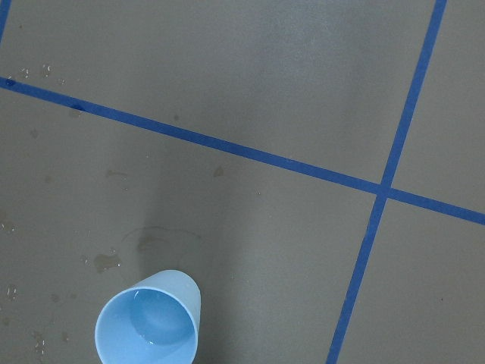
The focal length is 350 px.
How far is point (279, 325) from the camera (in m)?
0.338
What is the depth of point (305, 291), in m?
0.336
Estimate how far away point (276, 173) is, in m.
0.332
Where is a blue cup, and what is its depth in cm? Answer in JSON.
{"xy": [147, 325], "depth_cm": 32.4}
